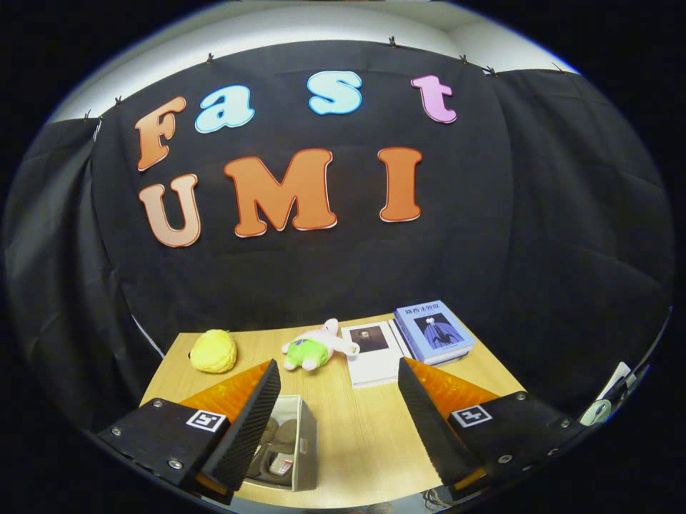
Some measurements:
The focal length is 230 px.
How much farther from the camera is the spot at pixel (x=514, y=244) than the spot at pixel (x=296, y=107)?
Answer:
Subtracting the depth of the spot at pixel (x=296, y=107) from that of the spot at pixel (x=514, y=244) gives 0.230 m.
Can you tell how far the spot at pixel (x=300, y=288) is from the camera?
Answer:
The estimated depth of the spot at pixel (x=300, y=288) from the camera is 0.847 m.
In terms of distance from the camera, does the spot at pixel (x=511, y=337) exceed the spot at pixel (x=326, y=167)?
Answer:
yes
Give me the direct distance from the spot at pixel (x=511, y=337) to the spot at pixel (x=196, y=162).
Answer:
The distance from the spot at pixel (x=511, y=337) to the spot at pixel (x=196, y=162) is 1.588 m.
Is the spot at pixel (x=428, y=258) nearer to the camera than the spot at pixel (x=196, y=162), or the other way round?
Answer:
Of the spot at pixel (x=196, y=162) and the spot at pixel (x=428, y=258), the one in front from the camera's view is the spot at pixel (x=196, y=162).
